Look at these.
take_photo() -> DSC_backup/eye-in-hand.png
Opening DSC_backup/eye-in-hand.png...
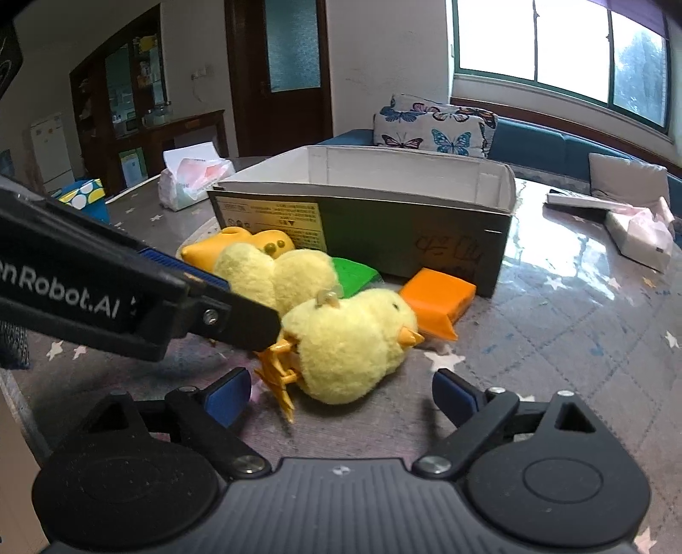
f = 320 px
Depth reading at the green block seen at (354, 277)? 232 mm
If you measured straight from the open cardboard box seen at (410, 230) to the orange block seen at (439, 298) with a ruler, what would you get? 58 mm
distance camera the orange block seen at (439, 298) 200 mm
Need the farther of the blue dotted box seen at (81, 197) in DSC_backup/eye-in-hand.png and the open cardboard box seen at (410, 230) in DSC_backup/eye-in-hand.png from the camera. the blue dotted box
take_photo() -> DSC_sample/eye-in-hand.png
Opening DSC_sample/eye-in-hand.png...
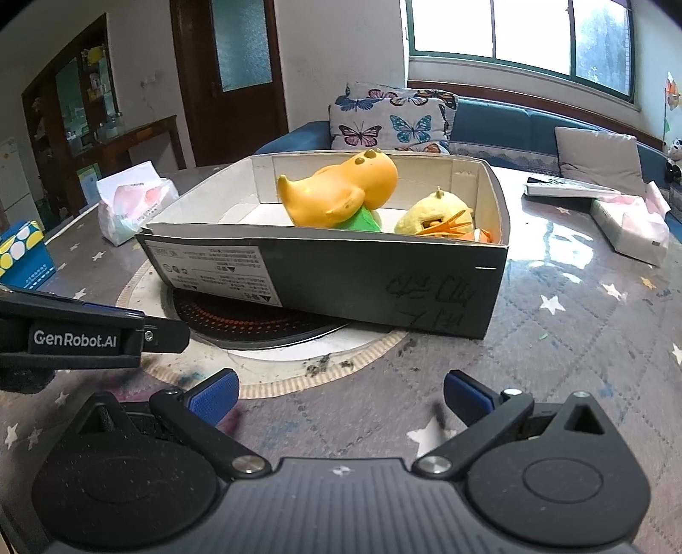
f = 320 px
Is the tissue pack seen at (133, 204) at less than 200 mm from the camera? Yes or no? no
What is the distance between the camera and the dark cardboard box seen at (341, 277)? 190 mm
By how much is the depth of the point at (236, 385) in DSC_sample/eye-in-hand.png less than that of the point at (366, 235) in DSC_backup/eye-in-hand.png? 120 mm
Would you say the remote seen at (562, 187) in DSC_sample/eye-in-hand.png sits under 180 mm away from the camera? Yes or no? no
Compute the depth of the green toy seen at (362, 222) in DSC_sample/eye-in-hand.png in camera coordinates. 219 mm
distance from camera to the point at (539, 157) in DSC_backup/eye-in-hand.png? 1435 mm
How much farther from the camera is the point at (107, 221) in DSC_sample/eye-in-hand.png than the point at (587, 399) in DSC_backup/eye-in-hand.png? 193 mm
